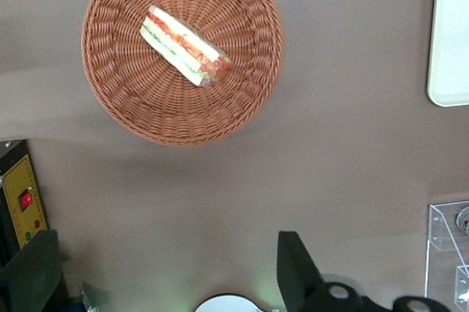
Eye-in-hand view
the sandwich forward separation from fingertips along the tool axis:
0.358 metres.
